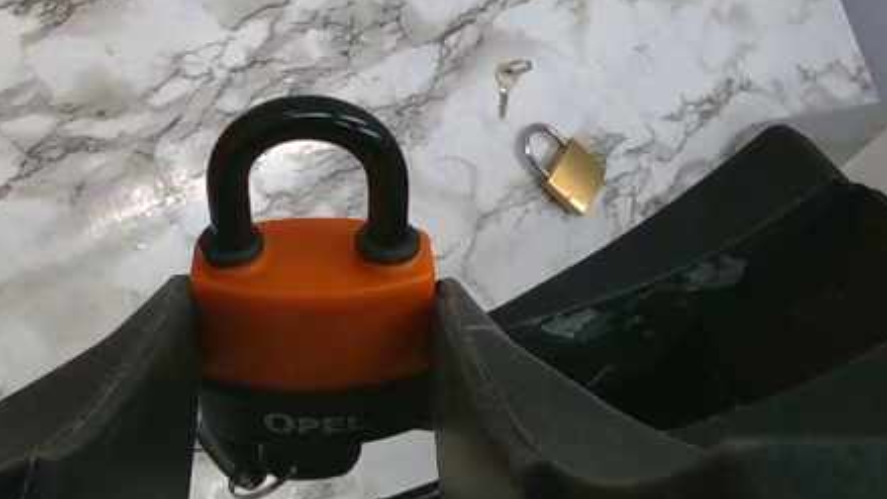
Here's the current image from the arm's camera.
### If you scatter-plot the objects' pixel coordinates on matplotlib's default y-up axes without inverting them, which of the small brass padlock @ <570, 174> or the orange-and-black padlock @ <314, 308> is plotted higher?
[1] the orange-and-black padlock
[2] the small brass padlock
1

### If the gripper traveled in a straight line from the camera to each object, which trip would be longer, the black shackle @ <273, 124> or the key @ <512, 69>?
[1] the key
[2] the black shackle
1

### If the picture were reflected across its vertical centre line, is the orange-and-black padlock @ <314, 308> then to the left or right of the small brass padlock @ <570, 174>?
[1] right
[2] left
1

